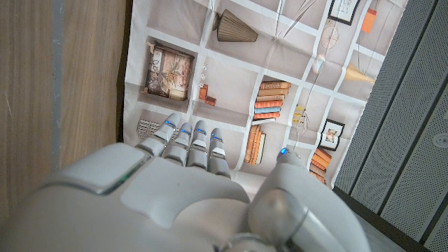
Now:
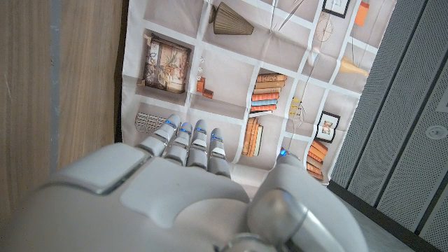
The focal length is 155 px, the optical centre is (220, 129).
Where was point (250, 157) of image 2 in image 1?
[253, 165]
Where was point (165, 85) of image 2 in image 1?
[167, 92]
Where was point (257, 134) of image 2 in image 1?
[260, 141]
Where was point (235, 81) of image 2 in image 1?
[238, 88]
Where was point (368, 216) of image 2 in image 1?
[372, 224]
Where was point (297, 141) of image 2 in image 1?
[300, 148]
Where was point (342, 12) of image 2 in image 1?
[348, 19]
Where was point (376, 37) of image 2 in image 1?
[384, 44]
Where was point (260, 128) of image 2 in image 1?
[263, 136]
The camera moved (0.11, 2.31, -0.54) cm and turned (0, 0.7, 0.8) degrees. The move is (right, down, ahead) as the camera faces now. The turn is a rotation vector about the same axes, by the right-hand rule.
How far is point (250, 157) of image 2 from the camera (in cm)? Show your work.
Same point in image 1: (253, 165)
Lens distortion: small
Corrected for the turn = (253, 165) rotated by (0, -0.7, -0.8) degrees = (252, 164)
Disparity in y = 164 - 157 = 7 px, too small to triangulate
Depth ≈ 56.0 cm
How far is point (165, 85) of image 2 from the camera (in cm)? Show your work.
Same point in image 1: (167, 92)
Lens distortion: small
Corrected for the turn = (167, 92) rotated by (0, -0.7, -0.8) degrees = (164, 93)
Disparity in y = 93 - 85 = 8 px, too small to triangulate
Depth ≈ 45.4 cm
